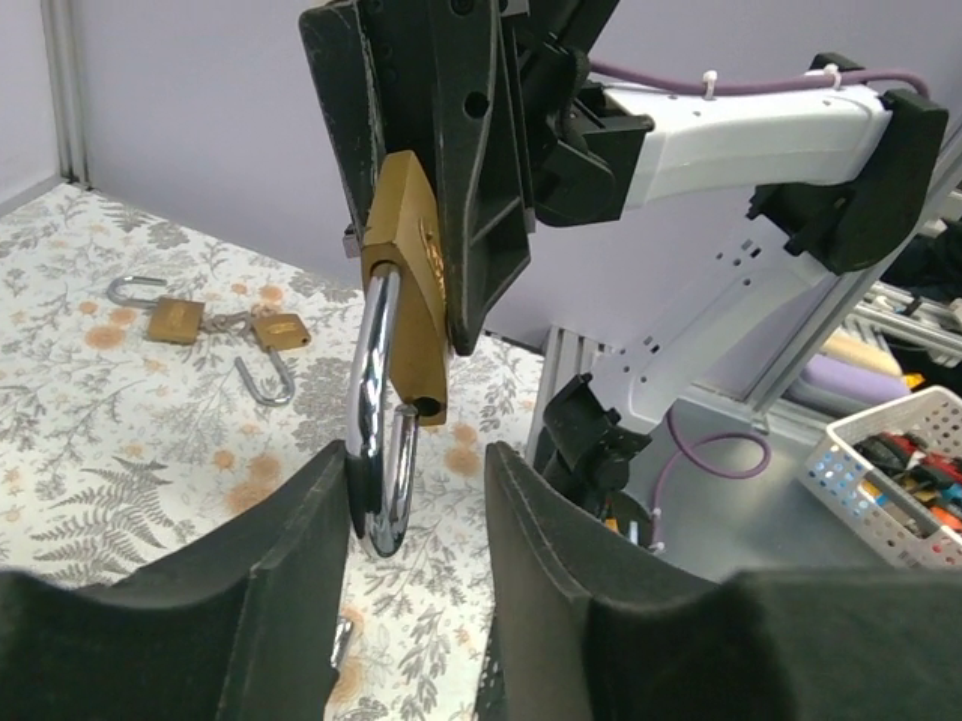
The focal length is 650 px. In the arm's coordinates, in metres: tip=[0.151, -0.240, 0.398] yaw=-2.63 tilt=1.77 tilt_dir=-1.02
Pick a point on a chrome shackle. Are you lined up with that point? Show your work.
Chrome shackle: at (378, 421)
Going straight down, the gripper lands at: (417, 454)
Error right in the picture ≈ -0.011 m
Error up in the picture ≈ -0.004 m
Picture right, in the arm's axes = (cos(yaw), sin(yaw)) = (cos(-2.63), sin(-2.63)) = (-0.872, -0.490)
Picture up, in the arm's axes = (-sin(yaw), cos(yaw)) = (0.490, -0.872)
Move = error right × picture right + error up × picture up = -0.011 × (-0.872, -0.490) + (-0.004) × (0.490, -0.872) = (0.008, 0.009) m
Target = tip + move = (0.151, -0.240) + (0.008, 0.009) = (0.159, -0.231) m
Length of the move = √(0.008² + 0.009²) = 0.012 m
Lined up (within 0.02 m)? 0.012 < 0.02, so yes
